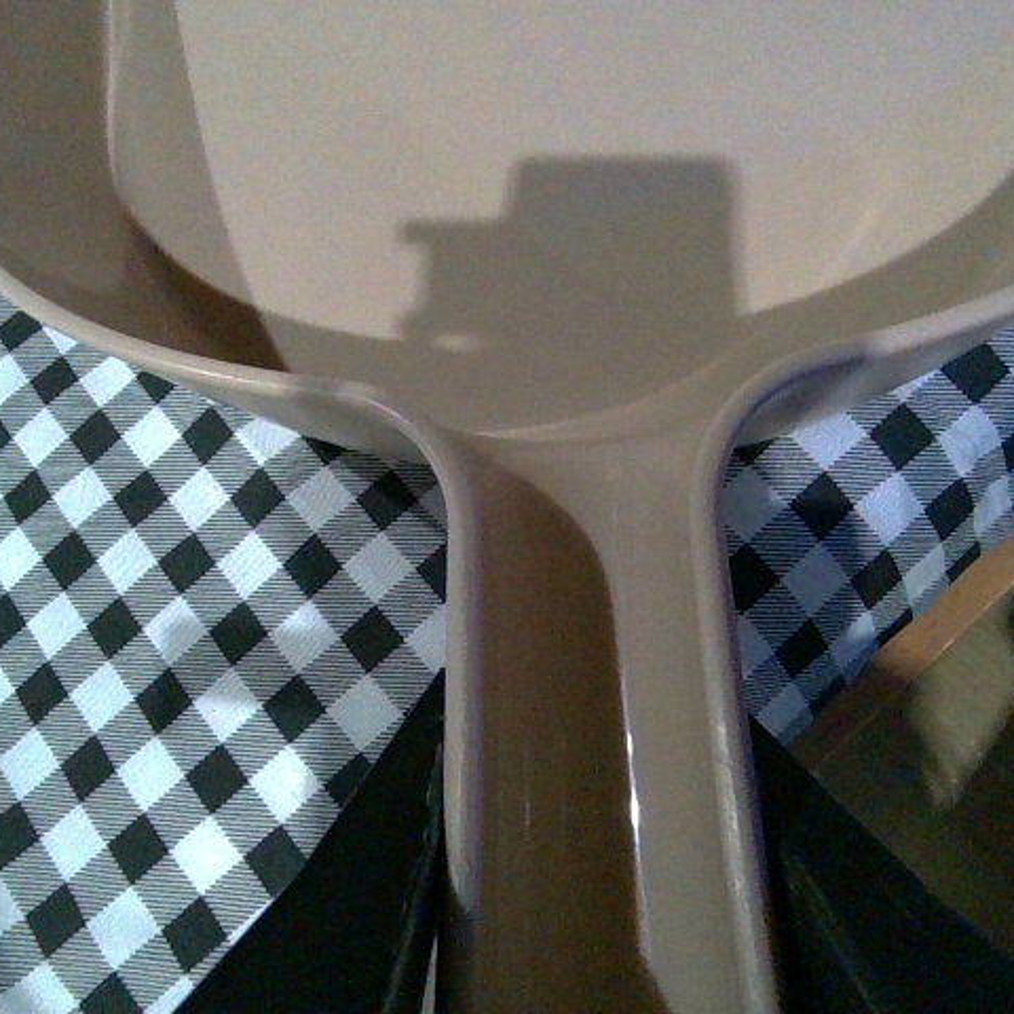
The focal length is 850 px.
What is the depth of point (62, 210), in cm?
16.3
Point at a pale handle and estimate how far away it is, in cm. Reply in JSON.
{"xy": [607, 877], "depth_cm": 8.2}
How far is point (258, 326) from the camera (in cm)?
17.0
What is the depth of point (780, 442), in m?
0.172
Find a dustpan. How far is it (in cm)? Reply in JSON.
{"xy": [554, 252], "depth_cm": 16.8}
